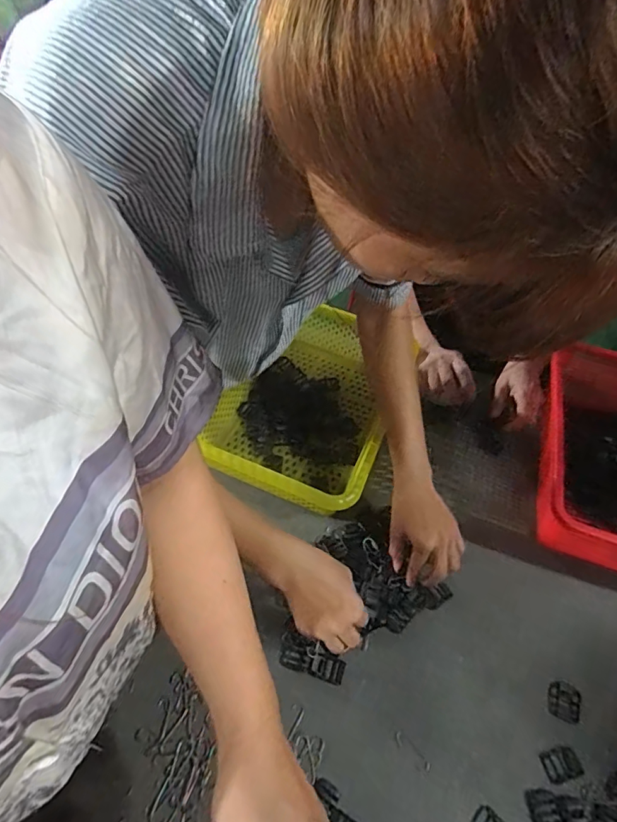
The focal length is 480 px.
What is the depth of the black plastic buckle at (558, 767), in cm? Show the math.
Endpoints: (555, 746), (570, 781)
Physical span ≈ 4.1 cm
Span in the image = √((570 - 555)² + (781 - 746)²) = 38 px
Distance = focal length × physical span / span in the image = 480 × 4.1 / 38 = 51.8 cm
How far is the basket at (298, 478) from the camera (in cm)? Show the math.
Endpoints: (347, 312), (268, 494)
Physical span ≈ 31.0 cm
Span in the image = √((347 - 268)² + (494 - 312)²) = 198 px
Distance = focal length × physical span / span in the image = 480 × 31.0 / 198 = 75.2 cm
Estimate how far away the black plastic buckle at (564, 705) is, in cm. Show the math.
Endpoints: (564, 681), (564, 722)
Physical span ≈ 4.7 cm
Span in the image = 722 - 681 = 41 px
Distance = focal length × physical span / span in the image = 480 × 4.7 / 41 = 55.0 cm
